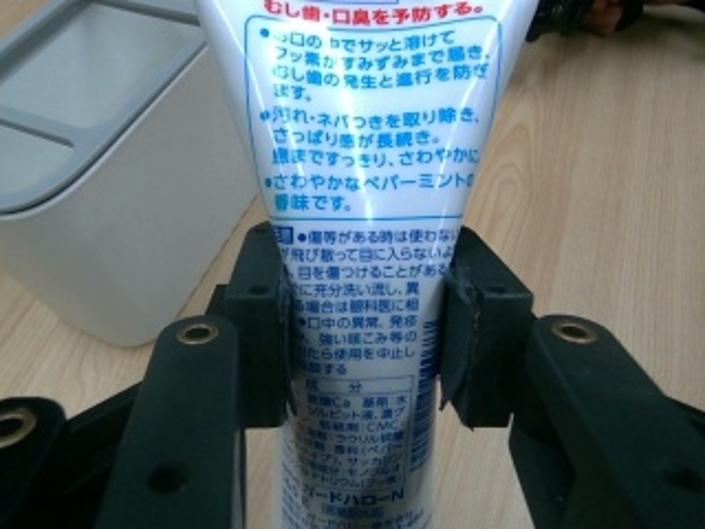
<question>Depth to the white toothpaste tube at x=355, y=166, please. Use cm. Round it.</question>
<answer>8 cm</answer>
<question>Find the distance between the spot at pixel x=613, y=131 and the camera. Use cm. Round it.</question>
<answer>31 cm</answer>
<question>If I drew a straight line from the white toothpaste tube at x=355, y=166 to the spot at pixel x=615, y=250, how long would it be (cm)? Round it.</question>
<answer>23 cm</answer>
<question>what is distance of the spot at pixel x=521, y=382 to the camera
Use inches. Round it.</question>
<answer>3 in</answer>
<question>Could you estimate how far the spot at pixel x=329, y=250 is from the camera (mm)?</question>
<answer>87 mm</answer>
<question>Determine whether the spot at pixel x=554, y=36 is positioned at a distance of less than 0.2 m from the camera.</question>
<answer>No</answer>
